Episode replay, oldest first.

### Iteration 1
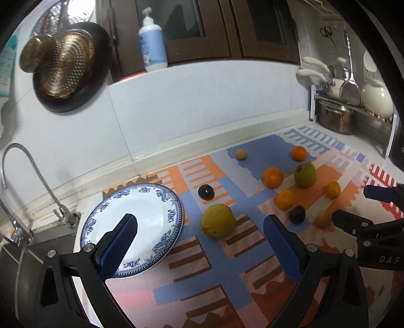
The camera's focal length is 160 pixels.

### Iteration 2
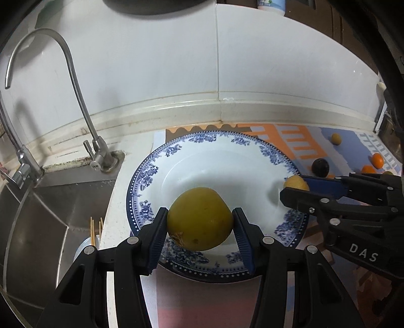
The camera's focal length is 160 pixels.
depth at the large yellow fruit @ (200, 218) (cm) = 9.4
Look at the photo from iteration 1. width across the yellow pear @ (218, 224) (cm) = 4.8
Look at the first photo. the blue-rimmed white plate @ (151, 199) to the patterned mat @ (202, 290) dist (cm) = 20.2
